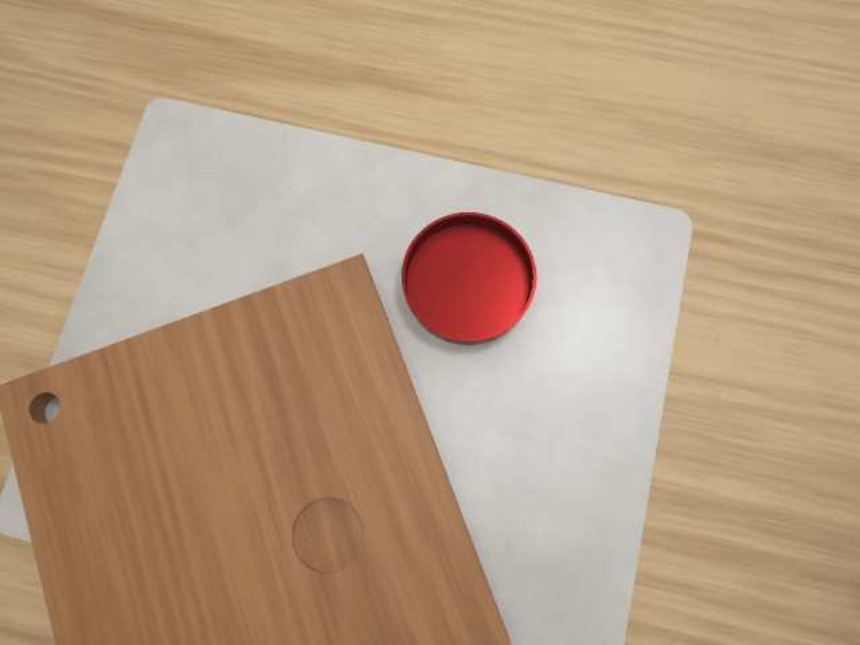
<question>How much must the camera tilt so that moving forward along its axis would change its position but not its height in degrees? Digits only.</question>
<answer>76</answer>
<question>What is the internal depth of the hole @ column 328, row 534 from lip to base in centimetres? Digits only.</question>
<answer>0.3</answer>
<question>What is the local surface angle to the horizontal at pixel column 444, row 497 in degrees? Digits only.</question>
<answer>0</answer>
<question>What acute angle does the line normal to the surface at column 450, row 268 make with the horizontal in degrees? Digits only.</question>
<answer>90</answer>
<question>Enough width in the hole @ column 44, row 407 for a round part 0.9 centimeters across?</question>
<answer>Yes.</answer>
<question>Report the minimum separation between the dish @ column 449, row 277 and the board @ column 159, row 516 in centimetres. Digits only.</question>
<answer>1.1</answer>
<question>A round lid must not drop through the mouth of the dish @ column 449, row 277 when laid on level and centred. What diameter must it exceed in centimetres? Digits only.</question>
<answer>6.0</answer>
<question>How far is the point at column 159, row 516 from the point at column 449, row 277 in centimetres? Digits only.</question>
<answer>16.8</answer>
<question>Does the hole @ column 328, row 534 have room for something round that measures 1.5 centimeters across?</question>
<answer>Yes.</answer>
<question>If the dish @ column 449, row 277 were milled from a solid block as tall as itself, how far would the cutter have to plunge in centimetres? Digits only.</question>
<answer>1.0</answer>
